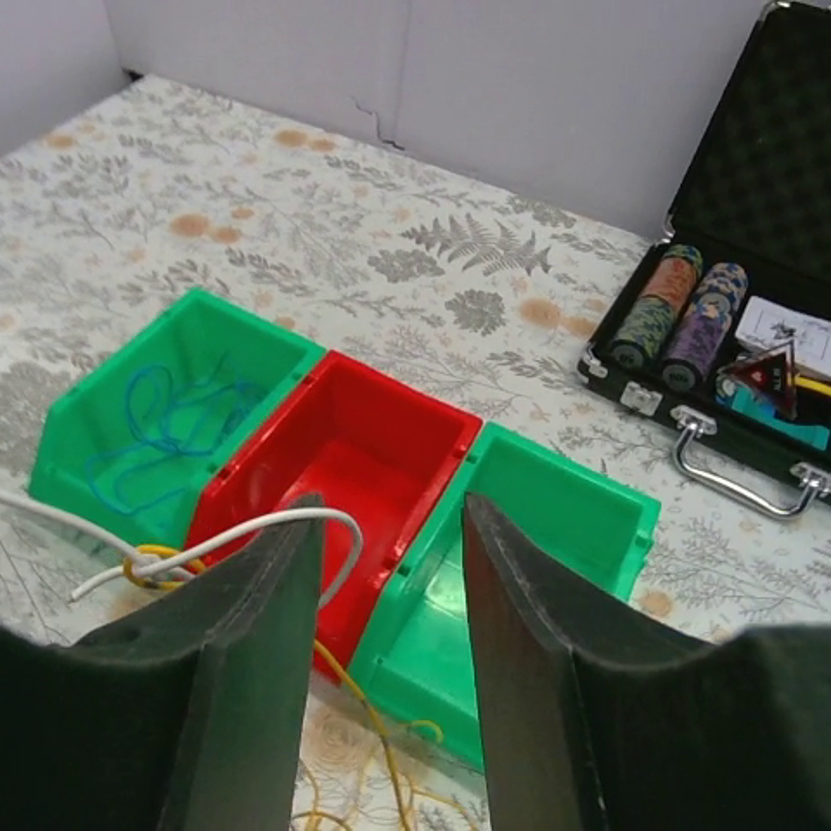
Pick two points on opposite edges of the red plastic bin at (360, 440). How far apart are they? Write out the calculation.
Physical size ≈ 11.9 cm
Edges: (242, 446), (411, 541)
Size in pixels = √((411 − 242)² + (541 − 446)²) = 194 px
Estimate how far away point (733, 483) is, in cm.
51.4
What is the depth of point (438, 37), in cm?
70.0
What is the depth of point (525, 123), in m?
0.721
